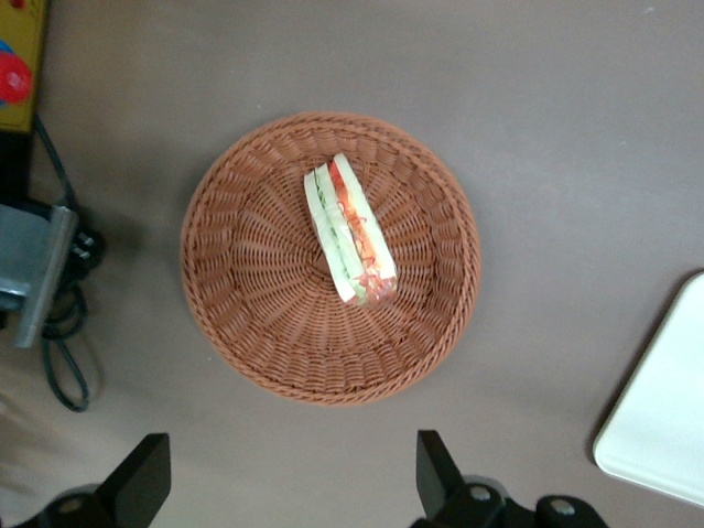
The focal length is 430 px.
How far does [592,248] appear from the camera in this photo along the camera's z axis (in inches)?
17.81

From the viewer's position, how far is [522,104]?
16.72 inches

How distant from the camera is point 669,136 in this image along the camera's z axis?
42.3cm

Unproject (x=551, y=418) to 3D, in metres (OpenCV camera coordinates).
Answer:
(0.236, 0.183, 0.499)

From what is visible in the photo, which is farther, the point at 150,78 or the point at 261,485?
the point at 261,485

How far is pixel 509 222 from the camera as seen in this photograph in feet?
1.48

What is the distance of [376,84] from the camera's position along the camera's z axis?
0.43 metres

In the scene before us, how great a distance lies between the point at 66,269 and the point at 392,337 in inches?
14.12

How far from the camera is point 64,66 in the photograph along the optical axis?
0.44m

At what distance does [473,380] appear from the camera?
0.49 metres

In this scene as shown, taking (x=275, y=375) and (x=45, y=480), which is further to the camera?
(x=45, y=480)

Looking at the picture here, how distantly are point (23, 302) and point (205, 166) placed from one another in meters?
0.23

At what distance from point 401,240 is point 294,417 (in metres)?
0.25

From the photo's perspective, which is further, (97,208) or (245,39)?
(97,208)

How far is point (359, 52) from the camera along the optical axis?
42.2cm

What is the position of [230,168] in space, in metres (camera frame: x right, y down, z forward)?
(-0.113, -0.090, 0.401)

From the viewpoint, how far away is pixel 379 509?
1.779ft

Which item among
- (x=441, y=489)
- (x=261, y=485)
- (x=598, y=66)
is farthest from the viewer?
(x=261, y=485)

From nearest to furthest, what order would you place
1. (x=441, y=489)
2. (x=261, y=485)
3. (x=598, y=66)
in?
(x=441, y=489) < (x=598, y=66) < (x=261, y=485)

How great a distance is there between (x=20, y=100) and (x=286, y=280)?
294 mm

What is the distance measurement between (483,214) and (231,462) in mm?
430

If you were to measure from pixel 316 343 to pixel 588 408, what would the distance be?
1.076 feet

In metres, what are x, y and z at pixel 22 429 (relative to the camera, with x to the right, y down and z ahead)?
(-0.421, 0.212, 0.545)
